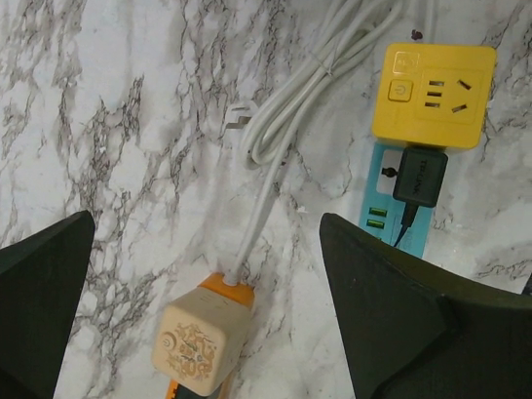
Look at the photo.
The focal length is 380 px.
> If you read the photo like a line of Hebrew text, does the black plug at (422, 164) come after or before the middle?
Before.
> From the camera's perspective, if the gripper moves sideways to knock the black plug aside, is the gripper side farthest from the black plug its left or right?
Left.
